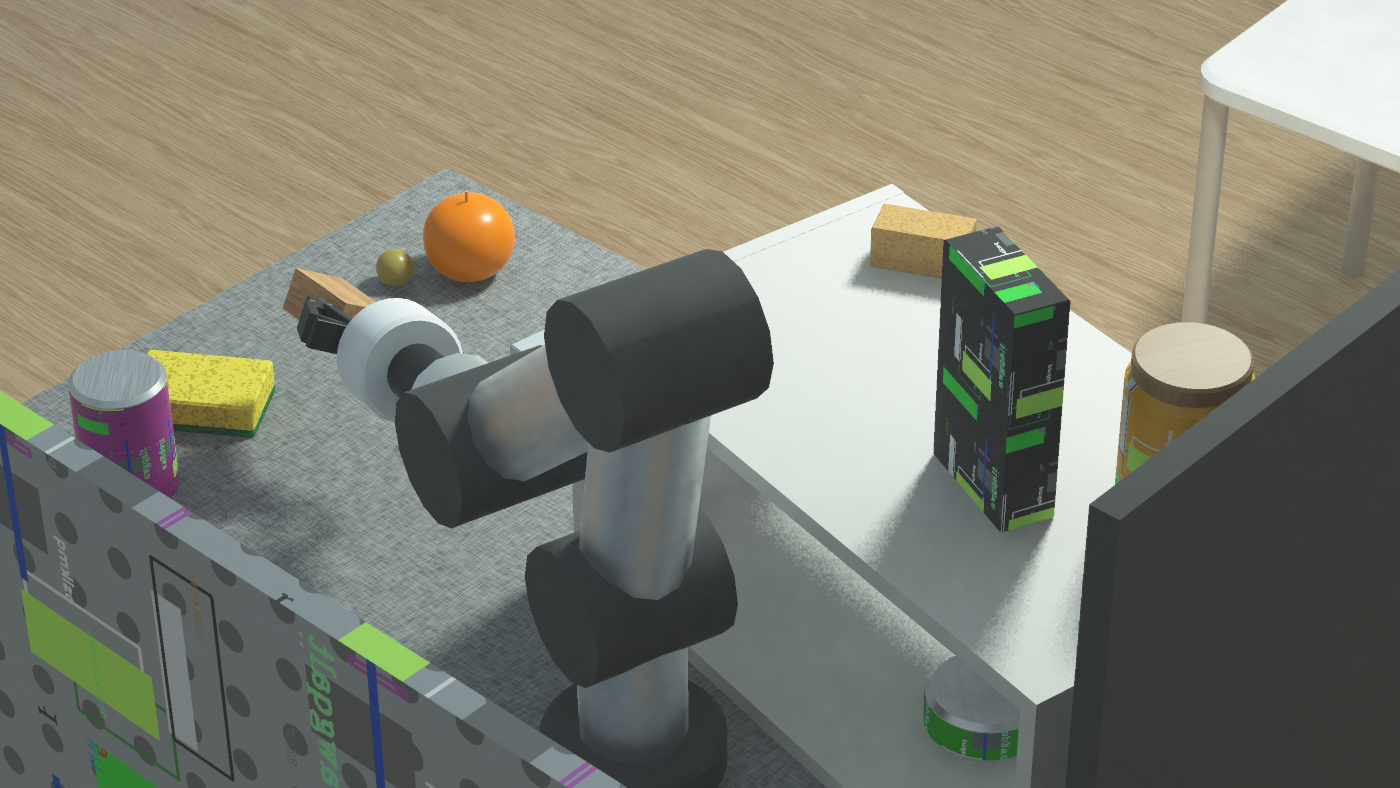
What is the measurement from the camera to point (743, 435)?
7.433ft

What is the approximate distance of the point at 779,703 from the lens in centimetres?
235.7

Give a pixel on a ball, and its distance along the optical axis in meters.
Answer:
(394, 267), 2.785 meters

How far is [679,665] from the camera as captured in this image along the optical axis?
7.377ft

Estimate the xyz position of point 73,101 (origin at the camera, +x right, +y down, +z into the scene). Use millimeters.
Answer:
(-834, -389, 4433)

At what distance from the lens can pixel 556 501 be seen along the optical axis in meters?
2.57

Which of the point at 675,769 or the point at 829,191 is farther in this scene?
the point at 829,191

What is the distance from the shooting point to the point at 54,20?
4.61 metres

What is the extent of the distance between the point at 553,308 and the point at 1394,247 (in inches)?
90.25

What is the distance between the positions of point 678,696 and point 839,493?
0.18 m

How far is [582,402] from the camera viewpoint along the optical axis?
2.07m

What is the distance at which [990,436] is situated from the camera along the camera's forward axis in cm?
215.4

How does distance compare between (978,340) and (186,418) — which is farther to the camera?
(186,418)

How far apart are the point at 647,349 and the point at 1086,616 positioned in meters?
0.36

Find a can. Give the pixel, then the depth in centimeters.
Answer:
(969, 714), 229.5 centimeters

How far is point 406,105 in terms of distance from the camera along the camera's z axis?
442.3cm

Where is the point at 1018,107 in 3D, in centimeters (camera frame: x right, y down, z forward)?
(42.2, -38.0, 441.4)

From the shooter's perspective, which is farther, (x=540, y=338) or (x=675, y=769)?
(x=540, y=338)

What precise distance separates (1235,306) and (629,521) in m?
2.04
